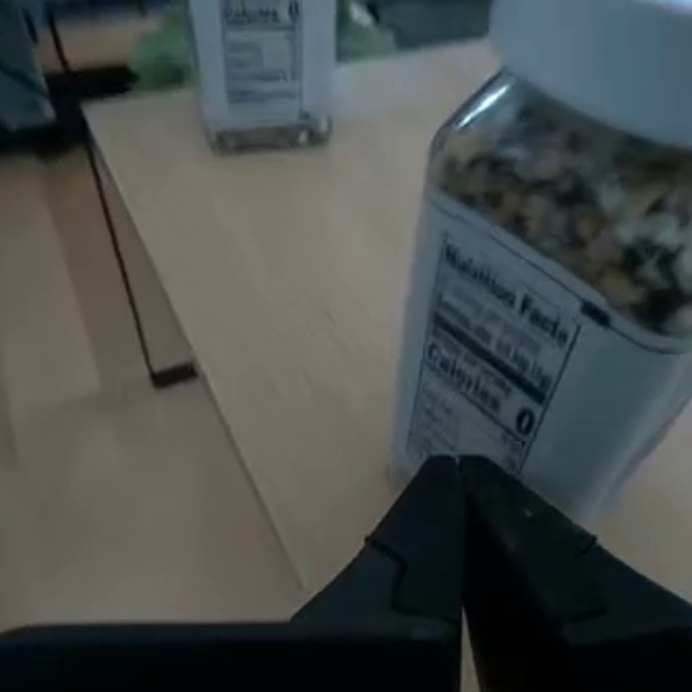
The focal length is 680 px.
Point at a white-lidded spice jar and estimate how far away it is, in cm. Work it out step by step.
Position in the image: (262, 34)
Edge pixels: (197, 72), (332, 72)
Size in pixels = 332 − 197 = 135 px
Physical size ≈ 4.1 cm
Distance = focal length × physical size / size in pixels = 680 × 4.1 / 135 = 20.7 cm
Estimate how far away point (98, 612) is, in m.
0.265
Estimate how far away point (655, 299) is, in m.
0.085
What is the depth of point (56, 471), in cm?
30.4
